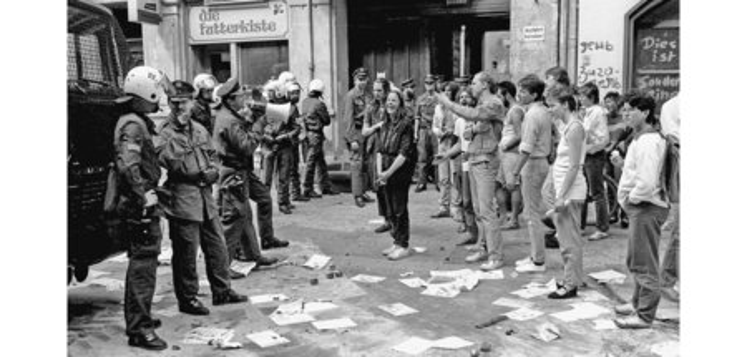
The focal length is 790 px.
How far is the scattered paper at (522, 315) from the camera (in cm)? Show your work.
Edge pixels: (507, 317), (541, 310)
Real size ≈ 28.4 cm
Size in pixels = √((541 - 507)² + (317 - 310)²) = 35 px
Distance = focal length · real size / size in pixels = 790 · 28.4 / 35 = 641.0 cm
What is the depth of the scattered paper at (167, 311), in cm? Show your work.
Edge pixels: (153, 313), (178, 310)
Real size ≈ 21.9 cm
Size in pixels = √((178 - 153)² + (313 - 310)²) = 25 px
Distance = focal length · real size / size in pixels = 790 · 21.9 / 25 = 692.0 cm
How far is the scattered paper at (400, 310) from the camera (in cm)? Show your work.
Edge pixels: (379, 309), (416, 309)
Real size ≈ 31.5 cm
Size in pixels = 416 - 379 = 37 px
Distance = focal length · real size / size in pixels = 790 · 31.5 / 37 = 672.6 cm
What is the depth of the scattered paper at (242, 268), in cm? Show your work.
Edge pixels: (230, 265), (255, 267)
Real size ≈ 26.6 cm
Size in pixels = √((255 - 230)² + (267 - 265)²) = 25 px
Distance = focal length · real size / size in pixels = 790 · 26.6 / 25 = 840.6 cm
